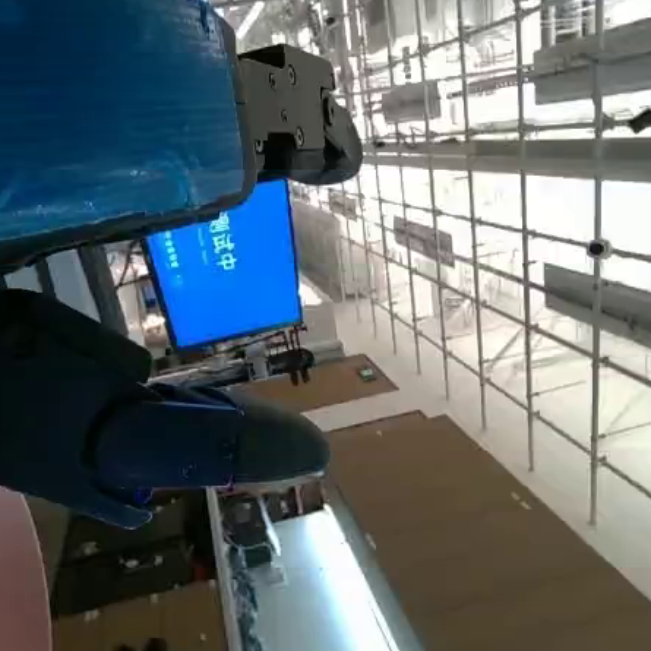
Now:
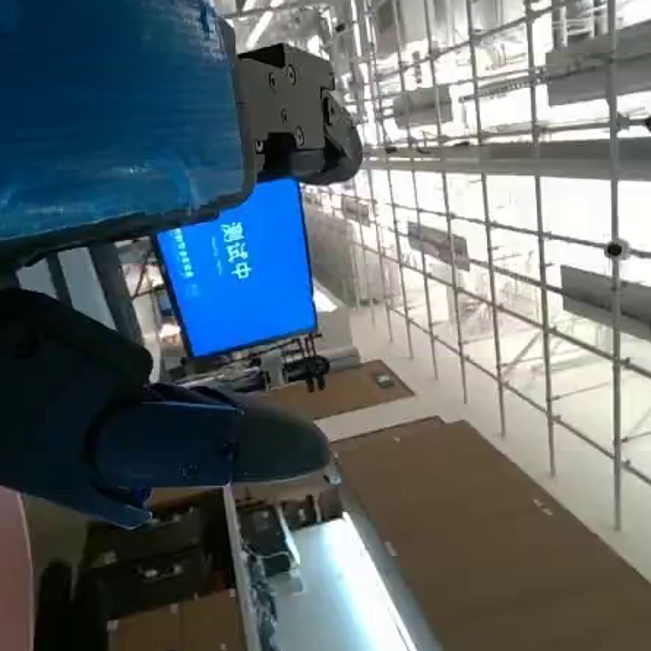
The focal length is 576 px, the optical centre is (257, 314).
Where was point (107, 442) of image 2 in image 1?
on the gripper
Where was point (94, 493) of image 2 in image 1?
on the gripper
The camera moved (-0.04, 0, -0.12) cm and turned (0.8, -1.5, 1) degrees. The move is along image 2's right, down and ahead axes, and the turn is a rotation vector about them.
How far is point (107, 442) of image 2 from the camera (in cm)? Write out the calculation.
Same point in image 1: it moves with the camera, so can't triangulate
Depth: about 8.5 cm
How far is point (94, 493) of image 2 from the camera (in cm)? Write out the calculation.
Same point in image 1: it moves with the camera, so can't triangulate
Depth: about 8.7 cm
